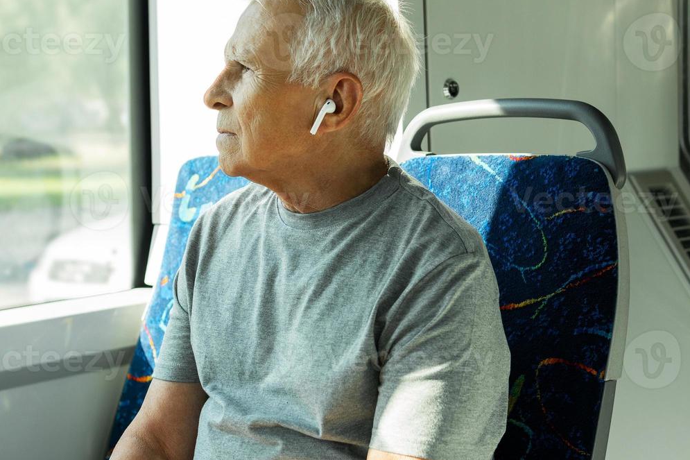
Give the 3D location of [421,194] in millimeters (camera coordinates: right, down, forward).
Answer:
(102, -47, 1152)

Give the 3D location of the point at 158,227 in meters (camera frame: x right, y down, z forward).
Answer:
(-0.47, -0.01, 2.20)

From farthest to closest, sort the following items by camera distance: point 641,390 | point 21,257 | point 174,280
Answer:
point 21,257, point 641,390, point 174,280

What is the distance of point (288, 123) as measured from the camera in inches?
46.0

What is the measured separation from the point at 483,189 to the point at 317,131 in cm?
31

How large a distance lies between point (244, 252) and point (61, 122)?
4.33 feet

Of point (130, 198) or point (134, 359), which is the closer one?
point (134, 359)

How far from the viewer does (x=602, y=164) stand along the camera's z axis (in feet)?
4.13

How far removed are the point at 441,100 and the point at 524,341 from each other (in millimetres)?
679

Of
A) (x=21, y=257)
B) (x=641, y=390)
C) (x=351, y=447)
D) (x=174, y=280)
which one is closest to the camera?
(x=351, y=447)

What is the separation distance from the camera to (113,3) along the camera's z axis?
2.22m

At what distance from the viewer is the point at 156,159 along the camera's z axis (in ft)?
7.23

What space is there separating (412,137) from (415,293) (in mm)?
567

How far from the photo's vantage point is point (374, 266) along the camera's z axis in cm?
110

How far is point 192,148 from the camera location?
2.11 metres

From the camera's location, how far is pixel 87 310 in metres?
1.88

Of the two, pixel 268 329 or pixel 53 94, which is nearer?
pixel 268 329

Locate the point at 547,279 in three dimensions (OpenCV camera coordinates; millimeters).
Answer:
(290, 71, 1250)

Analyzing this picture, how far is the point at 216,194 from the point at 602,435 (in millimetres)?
892

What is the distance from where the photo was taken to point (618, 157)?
125cm

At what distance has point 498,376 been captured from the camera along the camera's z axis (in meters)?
1.04

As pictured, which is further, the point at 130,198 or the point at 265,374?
the point at 130,198

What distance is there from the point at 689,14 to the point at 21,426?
1942 mm
